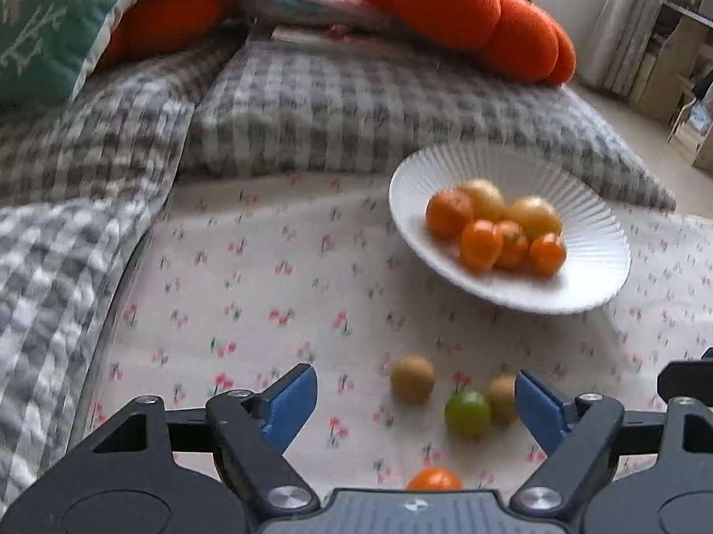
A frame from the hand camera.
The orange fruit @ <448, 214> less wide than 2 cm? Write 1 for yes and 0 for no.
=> 0
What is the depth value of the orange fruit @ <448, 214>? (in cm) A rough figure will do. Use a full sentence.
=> The depth of the orange fruit @ <448, 214> is 31 cm.
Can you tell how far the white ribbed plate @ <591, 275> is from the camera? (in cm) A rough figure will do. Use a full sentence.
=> Along the camera's viewing axis, the white ribbed plate @ <591, 275> is 32 cm out.
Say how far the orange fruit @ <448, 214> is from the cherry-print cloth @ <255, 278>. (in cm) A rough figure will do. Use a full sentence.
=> The Euclidean distance from the orange fruit @ <448, 214> to the cherry-print cloth @ <255, 278> measures 15 cm.
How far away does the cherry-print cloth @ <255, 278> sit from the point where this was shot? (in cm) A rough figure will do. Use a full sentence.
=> The distance from the camera to the cherry-print cloth @ <255, 278> is 30 cm.
